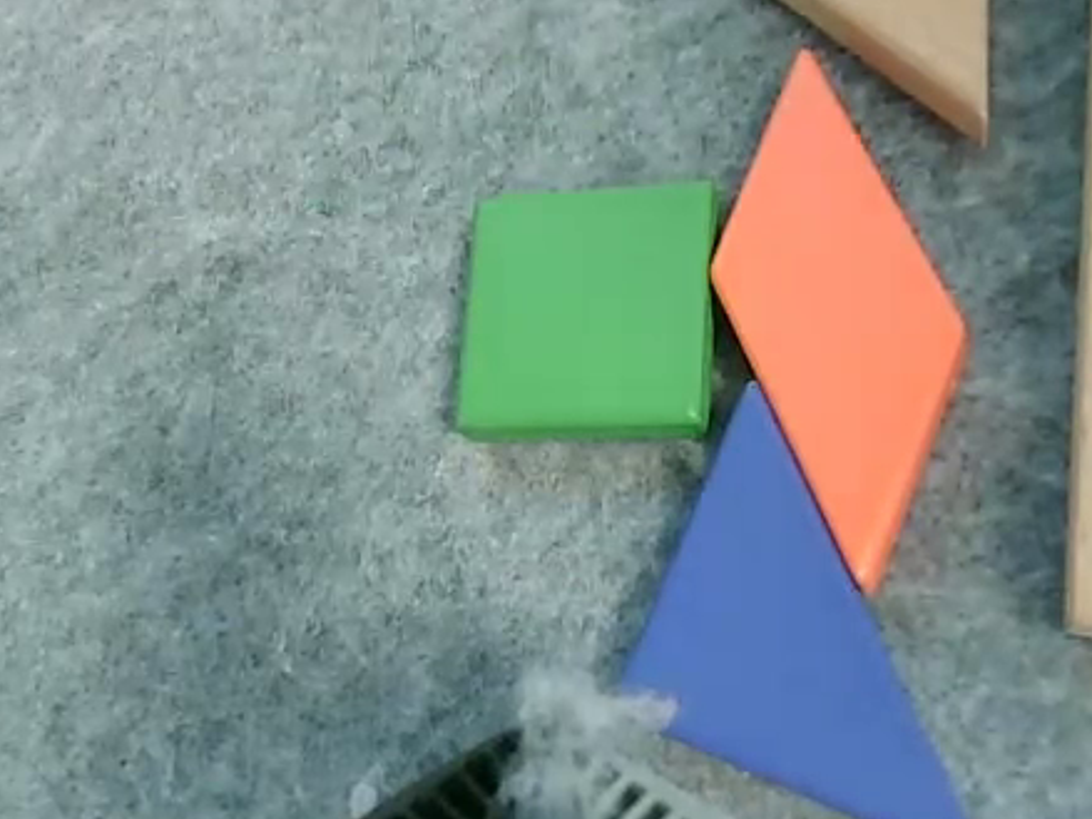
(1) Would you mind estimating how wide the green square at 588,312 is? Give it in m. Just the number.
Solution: 0.037
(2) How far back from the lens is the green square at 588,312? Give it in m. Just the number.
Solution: 0.156
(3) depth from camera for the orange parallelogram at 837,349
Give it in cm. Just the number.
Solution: 14.3
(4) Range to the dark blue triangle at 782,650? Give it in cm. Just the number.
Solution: 13.8
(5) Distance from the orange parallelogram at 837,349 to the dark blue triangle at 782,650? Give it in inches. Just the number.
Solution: 1.5
